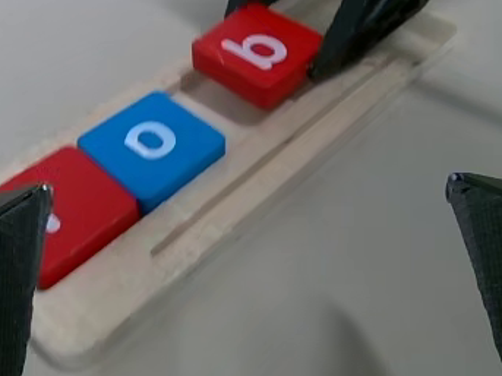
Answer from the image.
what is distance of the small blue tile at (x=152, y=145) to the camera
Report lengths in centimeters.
That's 15.9 cm.
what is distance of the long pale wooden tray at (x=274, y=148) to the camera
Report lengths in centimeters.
That's 16.5 cm.
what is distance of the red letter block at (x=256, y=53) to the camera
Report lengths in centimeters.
That's 17.6 cm.
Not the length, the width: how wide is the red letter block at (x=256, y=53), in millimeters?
roughly 34 mm
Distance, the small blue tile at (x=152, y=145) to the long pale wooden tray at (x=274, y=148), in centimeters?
Approximately 3.5 cm.
